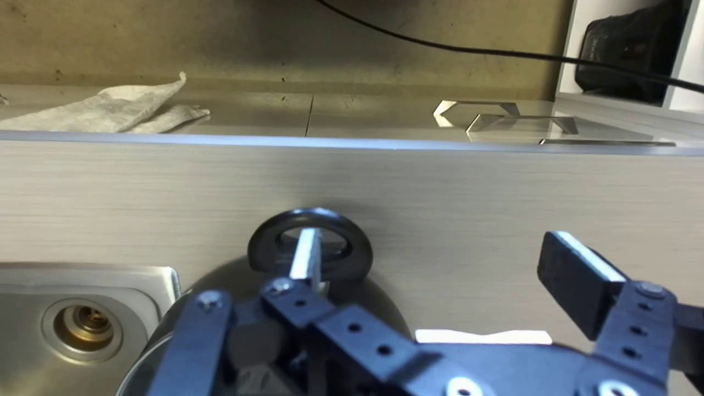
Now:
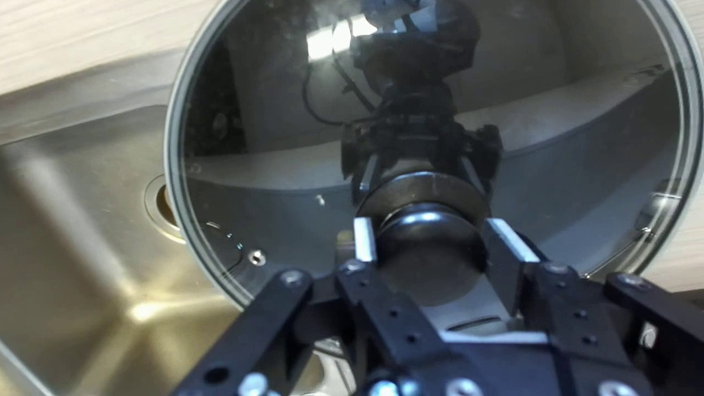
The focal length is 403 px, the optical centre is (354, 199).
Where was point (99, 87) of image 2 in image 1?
[64, 276]
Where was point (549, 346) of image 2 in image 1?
on the gripper
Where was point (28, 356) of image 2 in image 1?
out of view
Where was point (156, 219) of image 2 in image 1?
[49, 339]
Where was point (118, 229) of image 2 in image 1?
[3, 337]
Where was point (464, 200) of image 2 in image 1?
out of view
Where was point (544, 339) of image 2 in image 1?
on the gripper
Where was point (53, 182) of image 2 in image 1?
out of view
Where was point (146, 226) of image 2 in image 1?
[33, 341]
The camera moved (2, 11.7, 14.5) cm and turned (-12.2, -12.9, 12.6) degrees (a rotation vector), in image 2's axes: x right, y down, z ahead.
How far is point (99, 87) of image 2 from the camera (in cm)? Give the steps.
Match in image 1: (64, 276)
Lens distortion: small
Corrected for the turn = (64, 276) rotated by (12.2, 12.9, -12.6) degrees = (201, 229)
Parallax in y = 229 − 87 = 142 px
Pixels from centre = 229 − 199 = 30 px
Depth = (focal length × move down − pixels from centre × move ahead) / parallax = (403 × 11.7 − 30 × 14.5) / 142 = (4715.1 − 435) / 142 = 4280.1 / 142 = 30.1 cm
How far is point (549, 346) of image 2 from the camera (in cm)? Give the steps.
Match in image 1: it moves with the camera, so can't triangulate
Depth by eye ≈ 9.5 cm
